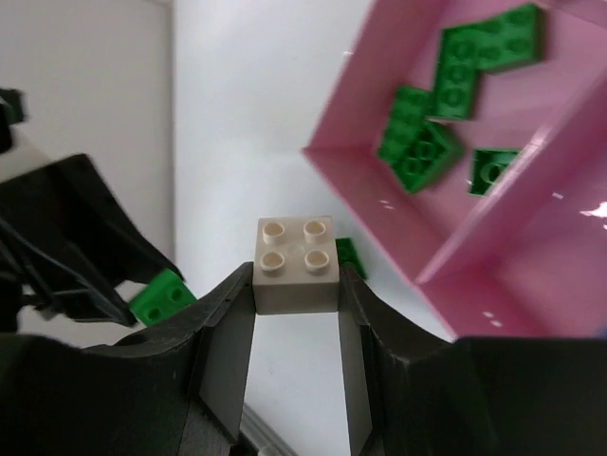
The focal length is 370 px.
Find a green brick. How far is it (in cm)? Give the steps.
Location: (408, 111)
Opposite edges: (391, 164), (415, 87)
Span in pixels = √((415 - 391)² + (164 - 87)²) = 81 px
Physical span ≈ 6.3 cm
Depth = focal length × physical span / span in pixels = 370 × 6.3 / 81 = 28.8 cm
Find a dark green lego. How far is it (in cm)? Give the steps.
Location: (165, 296)
Opposite edges: (138, 318), (182, 283)
Span in pixels = √((182 - 138)² + (318 - 283)²) = 56 px
Physical span ≈ 3.1 cm
Depth = focal length × physical span / span in pixels = 370 × 3.1 / 56 = 20.5 cm
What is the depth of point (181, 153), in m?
0.757
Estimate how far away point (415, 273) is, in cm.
23.6
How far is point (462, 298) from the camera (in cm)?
23.3
